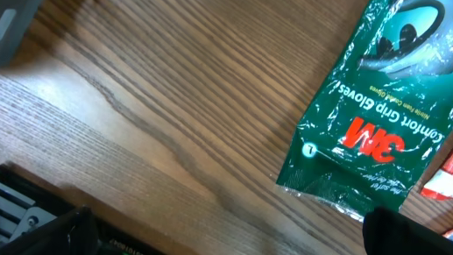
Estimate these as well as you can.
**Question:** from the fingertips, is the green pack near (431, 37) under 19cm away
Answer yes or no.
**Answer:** no

